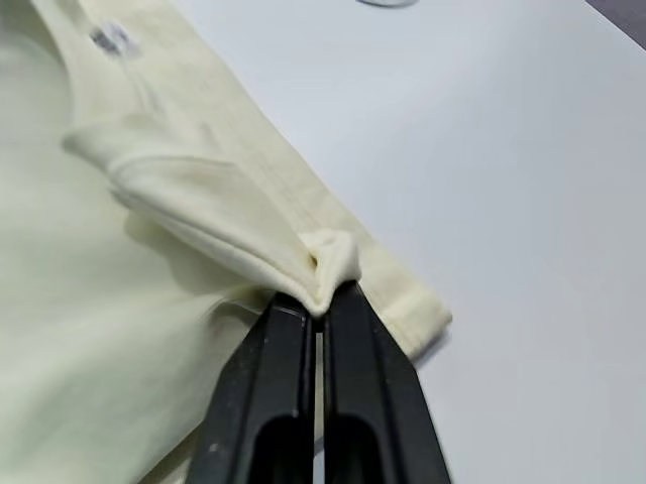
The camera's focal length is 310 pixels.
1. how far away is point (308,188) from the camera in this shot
0.123 meters
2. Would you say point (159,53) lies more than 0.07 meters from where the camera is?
yes
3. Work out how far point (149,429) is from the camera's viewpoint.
0.078 meters
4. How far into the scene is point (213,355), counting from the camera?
0.084 meters
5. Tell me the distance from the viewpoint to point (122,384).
0.081 meters
